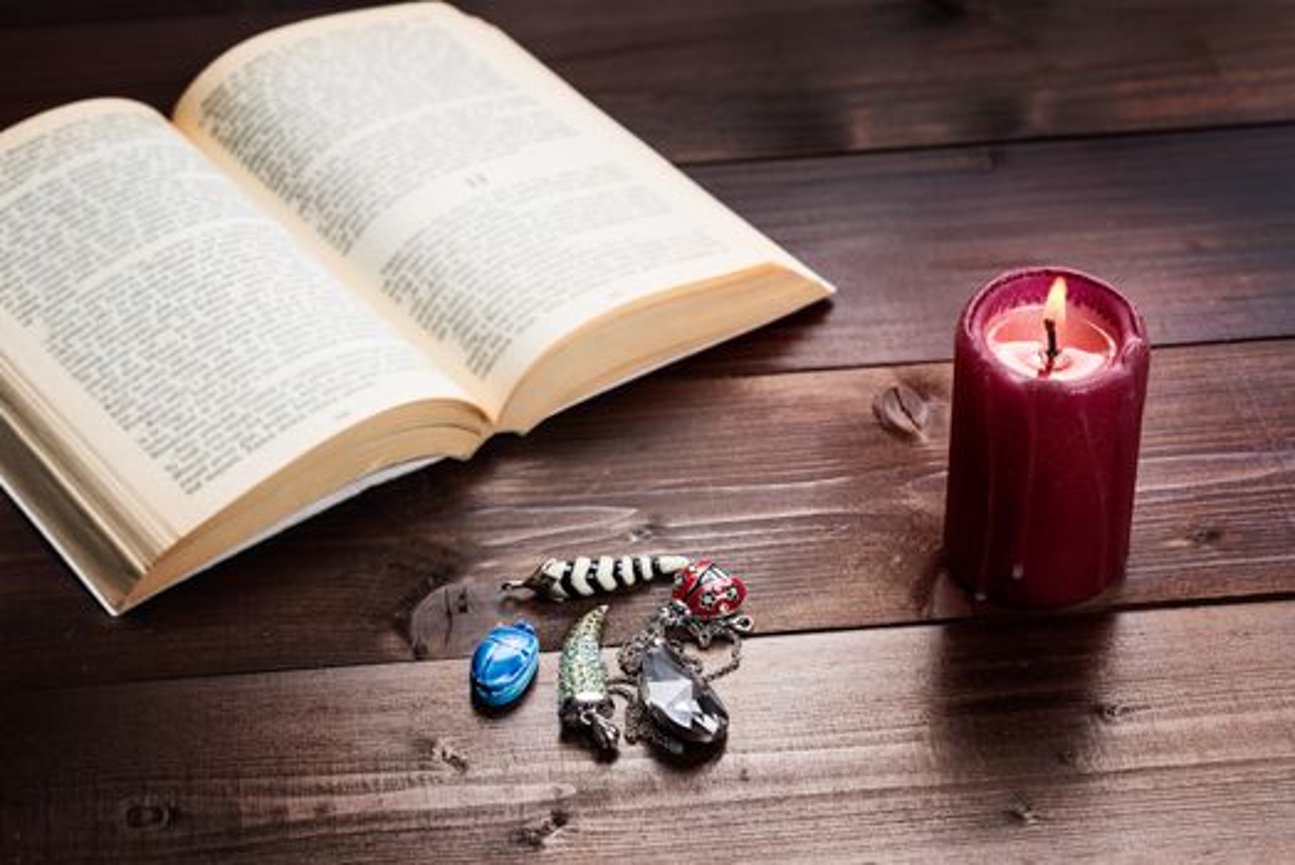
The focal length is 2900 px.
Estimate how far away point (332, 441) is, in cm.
95.0
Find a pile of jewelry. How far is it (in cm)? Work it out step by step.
Position in the image: (641, 661)
Endpoints: (473, 656), (740, 653)
Span in pixels = sqrt((740 - 473)^2 + (656 - 653)^2) = 267 px
Physical span: about 8.3 cm
Depth = focal length * physical span / span in pixels = 2900 * 8.3 / 267 = 90.1 cm
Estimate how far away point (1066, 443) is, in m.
0.862
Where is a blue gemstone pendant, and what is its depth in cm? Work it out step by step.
Position in the image: (505, 666)
Endpoints: (483, 705), (525, 624)
Span in pixels = sqrt((525 - 483)^2 + (705 - 624)^2) = 91 px
Physical span: about 2.8 cm
Depth = focal length * physical span / span in pixels = 2900 * 2.8 / 91 = 89.2 cm
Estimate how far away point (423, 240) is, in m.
1.036
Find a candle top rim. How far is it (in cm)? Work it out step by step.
Position in the image: (1078, 297)
Endpoints: (972, 297), (1145, 327)
Span in pixels = sqrt((1145 - 972)^2 + (327 - 297)^2) = 176 px
Physical span: about 5.3 cm
Depth = focal length * physical span / span in pixels = 2900 * 5.3 / 176 = 87.3 cm
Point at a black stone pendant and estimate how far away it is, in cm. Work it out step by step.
Position in the image: (680, 703)
Endpoints: (643, 653), (715, 747)
Span in pixels = sqrt((715 - 643)^2 + (747 - 653)^2) = 118 px
Physical span: about 3.6 cm
Depth = focal length * physical span / span in pixels = 2900 * 3.6 / 118 = 88.5 cm
